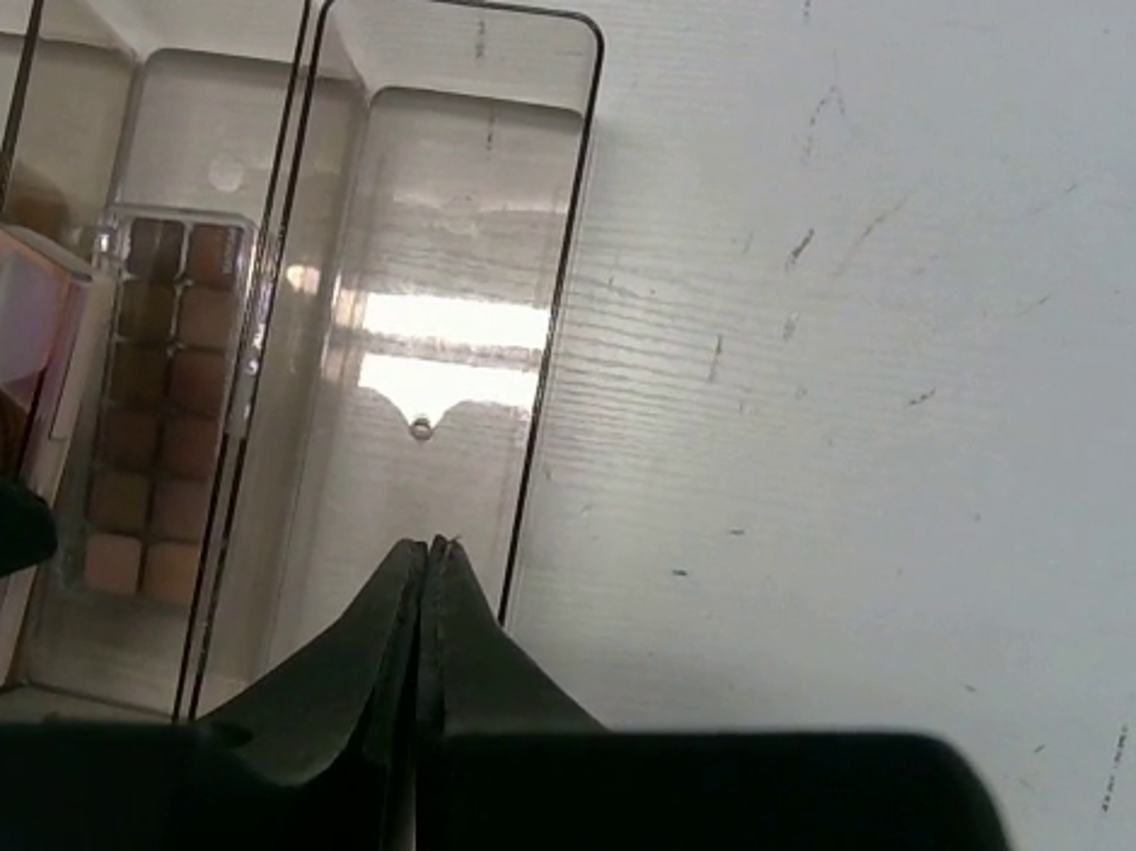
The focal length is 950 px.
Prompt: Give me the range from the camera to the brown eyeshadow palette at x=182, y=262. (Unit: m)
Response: ~0.315 m

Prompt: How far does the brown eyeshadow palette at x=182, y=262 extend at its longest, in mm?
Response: ~129 mm

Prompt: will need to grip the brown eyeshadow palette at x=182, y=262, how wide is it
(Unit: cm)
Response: ~4.1 cm

